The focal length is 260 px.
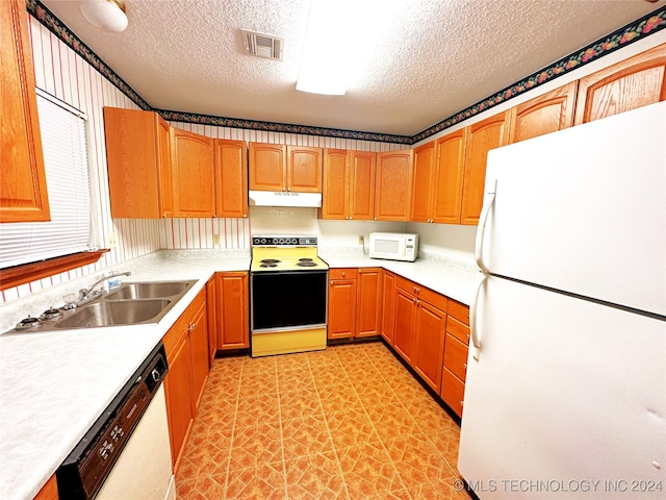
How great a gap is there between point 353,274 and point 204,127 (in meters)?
2.22

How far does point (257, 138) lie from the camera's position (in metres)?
2.93

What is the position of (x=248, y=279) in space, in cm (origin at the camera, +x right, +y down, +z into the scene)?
(-80, 28, 247)

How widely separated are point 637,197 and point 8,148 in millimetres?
1724

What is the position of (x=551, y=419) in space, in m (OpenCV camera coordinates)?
(0.78, 0.61, 0.94)

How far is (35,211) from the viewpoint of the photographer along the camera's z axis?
0.79 meters

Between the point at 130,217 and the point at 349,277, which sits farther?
the point at 349,277

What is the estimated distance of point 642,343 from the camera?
28.0 inches

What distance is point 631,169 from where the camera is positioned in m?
0.74

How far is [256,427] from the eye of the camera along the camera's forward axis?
1734 mm

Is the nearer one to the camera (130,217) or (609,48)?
(609,48)

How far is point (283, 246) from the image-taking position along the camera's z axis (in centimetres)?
304

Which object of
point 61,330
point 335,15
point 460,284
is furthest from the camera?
point 460,284

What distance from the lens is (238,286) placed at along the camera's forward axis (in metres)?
2.46

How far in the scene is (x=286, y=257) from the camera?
3021 mm

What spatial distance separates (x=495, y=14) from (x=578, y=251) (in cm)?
126

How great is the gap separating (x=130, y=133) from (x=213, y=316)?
1.55 metres

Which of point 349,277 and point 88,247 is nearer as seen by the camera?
point 88,247

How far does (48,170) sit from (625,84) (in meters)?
2.79

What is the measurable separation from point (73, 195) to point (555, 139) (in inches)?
94.2

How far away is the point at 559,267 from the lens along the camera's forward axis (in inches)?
35.9

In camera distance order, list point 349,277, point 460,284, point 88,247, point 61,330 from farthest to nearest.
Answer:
1. point 349,277
2. point 460,284
3. point 88,247
4. point 61,330

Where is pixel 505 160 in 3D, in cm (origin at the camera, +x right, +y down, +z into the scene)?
(74, -38, 112)
